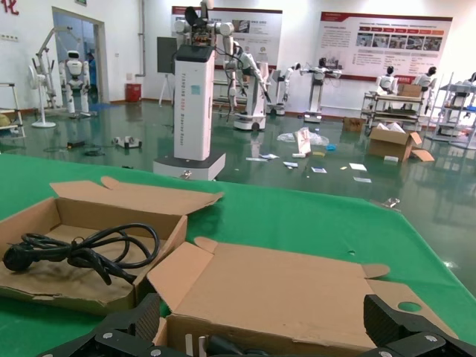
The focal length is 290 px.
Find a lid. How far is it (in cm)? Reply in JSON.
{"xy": [141, 197], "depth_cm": 63.0}
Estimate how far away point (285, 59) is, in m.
6.49
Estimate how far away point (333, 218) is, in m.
0.64
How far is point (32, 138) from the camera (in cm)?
415.5
